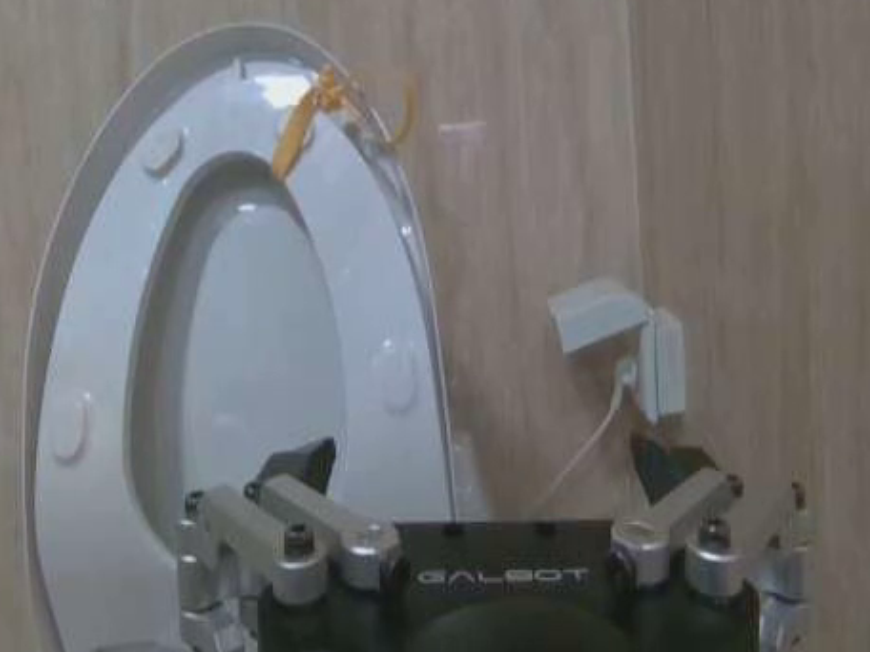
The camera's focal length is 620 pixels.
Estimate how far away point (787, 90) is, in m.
0.539
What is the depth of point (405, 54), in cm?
87.7
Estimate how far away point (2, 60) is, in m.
0.855
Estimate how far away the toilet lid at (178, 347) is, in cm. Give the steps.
Real span ≈ 38.1 cm
Edges: (25, 368), (432, 315)
Span in the image = √((432 − 25)² + (368 − 315)²) = 410 px
Depth = focal length × real span / span in the image = 620 × 38.1 / 410 = 57.6 cm
